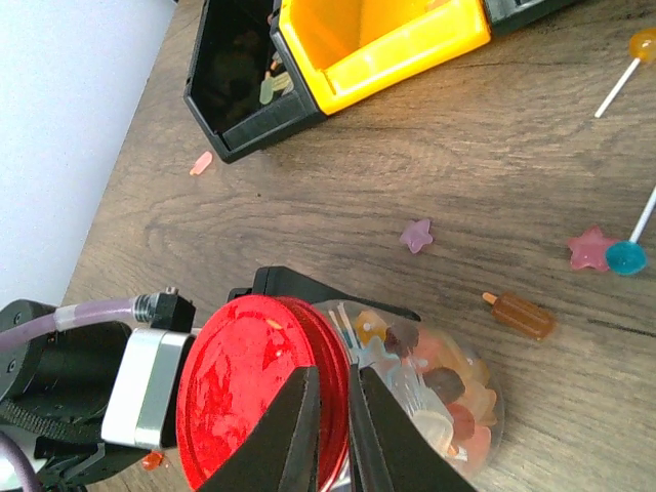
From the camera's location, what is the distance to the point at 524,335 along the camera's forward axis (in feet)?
0.631

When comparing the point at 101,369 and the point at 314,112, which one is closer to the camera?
the point at 101,369

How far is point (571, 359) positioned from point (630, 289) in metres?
0.039

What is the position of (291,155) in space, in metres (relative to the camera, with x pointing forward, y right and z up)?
(0.353, -0.030, 0.080)

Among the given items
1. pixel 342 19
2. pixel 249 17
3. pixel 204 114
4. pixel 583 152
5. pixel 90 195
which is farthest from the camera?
pixel 90 195

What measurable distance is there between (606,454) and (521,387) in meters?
0.038

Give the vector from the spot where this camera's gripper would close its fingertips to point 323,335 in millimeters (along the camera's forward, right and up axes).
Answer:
(10, -2, 11)

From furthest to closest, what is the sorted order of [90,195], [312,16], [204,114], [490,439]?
[90,195] → [204,114] → [312,16] → [490,439]

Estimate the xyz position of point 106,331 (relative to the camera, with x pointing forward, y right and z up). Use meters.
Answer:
(0.213, -0.118, -0.046)

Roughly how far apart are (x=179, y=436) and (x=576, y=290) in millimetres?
176

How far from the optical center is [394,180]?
0.889 ft

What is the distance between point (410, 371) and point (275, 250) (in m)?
0.206

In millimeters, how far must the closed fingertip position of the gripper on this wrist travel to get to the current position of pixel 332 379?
3

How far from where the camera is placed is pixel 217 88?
0.367 m

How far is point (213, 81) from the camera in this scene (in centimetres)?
36.5

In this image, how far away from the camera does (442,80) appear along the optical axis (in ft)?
0.881

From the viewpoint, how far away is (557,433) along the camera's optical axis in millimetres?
173

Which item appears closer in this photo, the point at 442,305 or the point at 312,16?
the point at 442,305

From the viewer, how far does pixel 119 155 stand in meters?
0.655

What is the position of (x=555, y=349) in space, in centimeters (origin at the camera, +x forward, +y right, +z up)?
(18.2, 10.5, -4.7)

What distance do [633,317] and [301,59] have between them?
24.2 cm

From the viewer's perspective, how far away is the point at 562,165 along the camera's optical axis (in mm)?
203

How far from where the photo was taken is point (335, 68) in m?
0.271

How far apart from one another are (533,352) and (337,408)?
0.443 ft

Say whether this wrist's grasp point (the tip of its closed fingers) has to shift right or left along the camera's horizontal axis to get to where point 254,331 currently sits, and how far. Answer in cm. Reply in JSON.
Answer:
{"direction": "left", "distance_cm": 2.2}

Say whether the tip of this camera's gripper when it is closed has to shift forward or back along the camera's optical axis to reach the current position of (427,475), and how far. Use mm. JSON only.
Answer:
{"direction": "back", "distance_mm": 43}

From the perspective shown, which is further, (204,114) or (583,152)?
(204,114)
